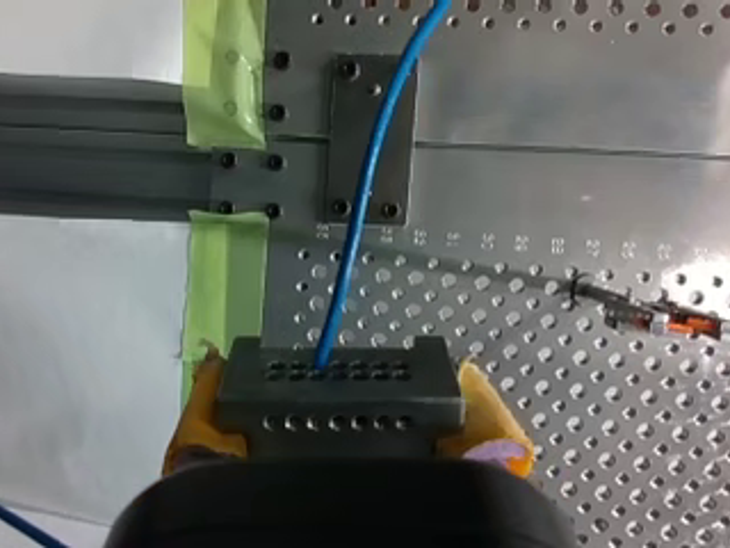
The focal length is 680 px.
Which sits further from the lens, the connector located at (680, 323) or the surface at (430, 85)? the surface at (430, 85)
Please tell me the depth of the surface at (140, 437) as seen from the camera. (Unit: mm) Around 440mm.
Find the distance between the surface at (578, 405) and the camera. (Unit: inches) Close to 16.4in.
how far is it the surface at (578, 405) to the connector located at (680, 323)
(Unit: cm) Approximately 16.8cm.
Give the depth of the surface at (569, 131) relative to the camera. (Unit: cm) It's roughly 41.0cm from the lens.
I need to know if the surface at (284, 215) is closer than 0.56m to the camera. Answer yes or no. Yes
